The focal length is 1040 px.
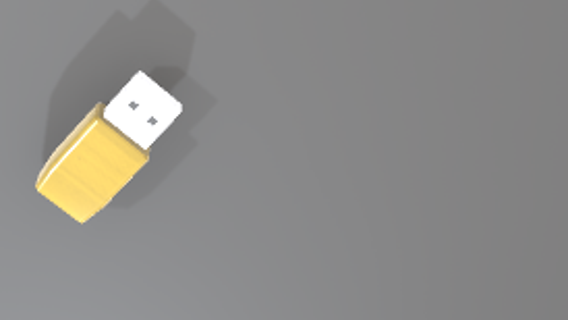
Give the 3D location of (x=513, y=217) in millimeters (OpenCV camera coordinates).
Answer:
(54, 13, 248)

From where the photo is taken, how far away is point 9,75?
0.224 meters

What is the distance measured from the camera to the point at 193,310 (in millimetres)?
252

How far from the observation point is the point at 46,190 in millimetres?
225

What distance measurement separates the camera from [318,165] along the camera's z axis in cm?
23.9

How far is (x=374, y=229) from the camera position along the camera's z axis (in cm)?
24.7

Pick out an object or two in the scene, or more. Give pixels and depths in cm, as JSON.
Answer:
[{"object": "USB stick", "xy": [106, 148], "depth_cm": 22.2}]

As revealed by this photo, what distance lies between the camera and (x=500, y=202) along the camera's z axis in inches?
9.69

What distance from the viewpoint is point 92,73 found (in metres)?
0.225

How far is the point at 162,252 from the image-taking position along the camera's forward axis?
0.245 metres
